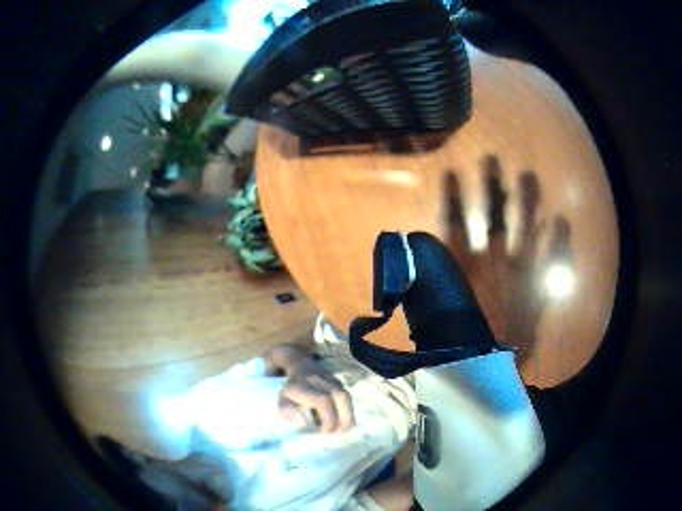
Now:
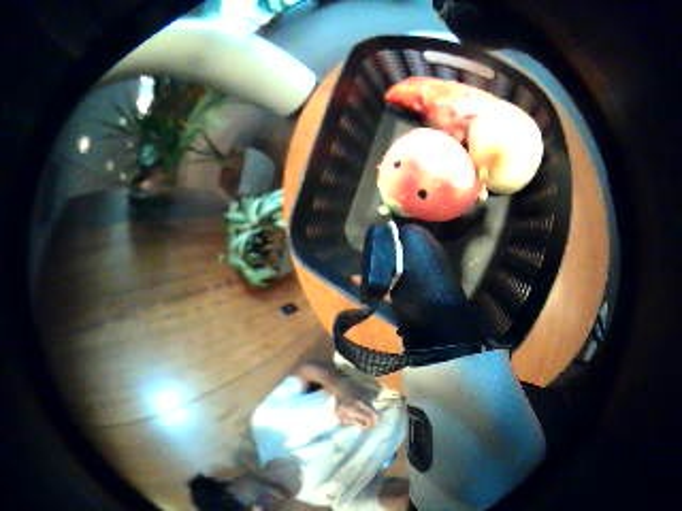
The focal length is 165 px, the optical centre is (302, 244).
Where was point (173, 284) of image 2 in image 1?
[172, 263]
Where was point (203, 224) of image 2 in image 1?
[215, 221]
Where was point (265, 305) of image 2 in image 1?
[260, 291]
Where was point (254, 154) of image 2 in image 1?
hidden
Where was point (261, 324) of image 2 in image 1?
[250, 308]
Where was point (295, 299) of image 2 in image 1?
[293, 289]
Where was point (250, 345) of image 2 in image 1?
[232, 325]
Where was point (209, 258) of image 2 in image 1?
[213, 246]
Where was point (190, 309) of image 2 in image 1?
[182, 285]
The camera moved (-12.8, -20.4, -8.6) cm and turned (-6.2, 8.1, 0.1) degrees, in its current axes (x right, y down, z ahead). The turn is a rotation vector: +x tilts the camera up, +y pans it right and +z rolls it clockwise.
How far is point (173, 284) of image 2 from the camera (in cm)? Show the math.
Match in image 1: (172, 263)
Lens distortion: too large to triangulate
Estimated depth ≈ 79.9 cm
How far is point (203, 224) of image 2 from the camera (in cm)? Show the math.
Match in image 1: (215, 221)
Lens distortion: too large to triangulate
Estimated depth ≈ 154.0 cm
